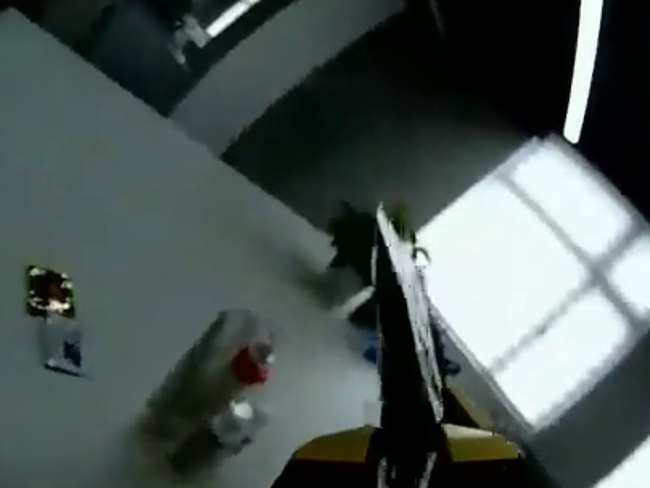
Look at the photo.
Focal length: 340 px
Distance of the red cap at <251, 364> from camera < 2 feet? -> Yep
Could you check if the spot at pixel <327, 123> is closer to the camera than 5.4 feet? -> Nope
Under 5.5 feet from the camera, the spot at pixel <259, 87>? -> Nope
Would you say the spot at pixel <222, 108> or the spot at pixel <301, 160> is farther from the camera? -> spot at pixel <301, 160>
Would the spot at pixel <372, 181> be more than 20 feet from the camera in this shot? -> Nope
